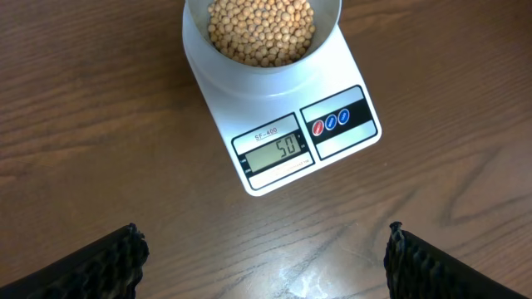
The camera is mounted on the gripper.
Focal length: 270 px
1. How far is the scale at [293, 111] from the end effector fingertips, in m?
0.183
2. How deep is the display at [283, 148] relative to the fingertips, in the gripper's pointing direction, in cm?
16.7
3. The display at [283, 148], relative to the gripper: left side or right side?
right
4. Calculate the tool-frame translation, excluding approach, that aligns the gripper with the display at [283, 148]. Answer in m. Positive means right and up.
0.015, -0.042
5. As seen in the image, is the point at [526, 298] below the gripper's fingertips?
yes
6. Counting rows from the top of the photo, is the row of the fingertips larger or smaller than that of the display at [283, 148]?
larger
